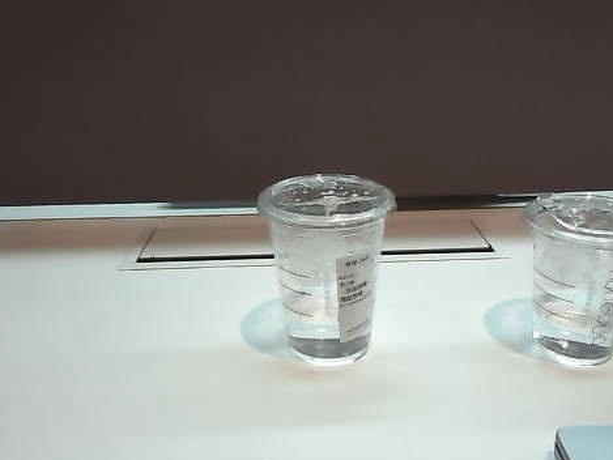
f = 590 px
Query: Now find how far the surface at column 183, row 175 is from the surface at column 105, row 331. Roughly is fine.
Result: They're about 28 cm apart.
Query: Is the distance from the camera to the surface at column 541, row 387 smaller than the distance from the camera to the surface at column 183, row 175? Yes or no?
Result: Yes.
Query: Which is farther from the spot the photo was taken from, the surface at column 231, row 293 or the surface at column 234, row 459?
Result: The more distant is the surface at column 231, row 293.
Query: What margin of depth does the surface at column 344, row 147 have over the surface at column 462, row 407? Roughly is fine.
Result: 33 cm.
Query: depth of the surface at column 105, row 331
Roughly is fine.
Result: Looks like 50 cm.
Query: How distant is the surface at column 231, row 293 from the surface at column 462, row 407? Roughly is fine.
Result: Around 25 cm.
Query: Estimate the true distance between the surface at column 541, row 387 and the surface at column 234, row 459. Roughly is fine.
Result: I'd say 22 cm.
